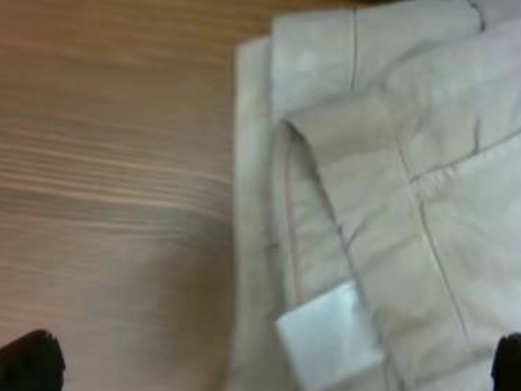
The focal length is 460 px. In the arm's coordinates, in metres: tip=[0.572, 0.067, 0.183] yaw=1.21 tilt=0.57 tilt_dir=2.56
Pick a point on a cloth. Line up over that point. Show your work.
Cloth: pixel (484, 148)
Spot straight below the gripper: (236, 286)
Gap right in the picture ≈ 0.106 m
Gap up in the picture ≈ 0.067 m
Picture right, in the arm's axes = (cos(yaw), sin(yaw)) = (cos(1.21), sin(1.21)) = (0.353, 0.936)
Picture up, in the arm's axes = (-sin(yaw), cos(yaw)) = (-0.936, 0.353)
Move = gap right * picture right + gap up * picture up = 0.106 * (0.353, 0.936) + 0.067 * (-0.936, 0.353) = (-0.025, 0.123) m
Target = tip + move = (0.572, 0.067) + (-0.025, 0.123) = (0.547, 0.190) m
Length of the move = sqrt((-0.025)^2 + 0.123^2) = 0.126 m
Lined up to begin with (within 0.02 m)? 0.126 >= 0.02, so no
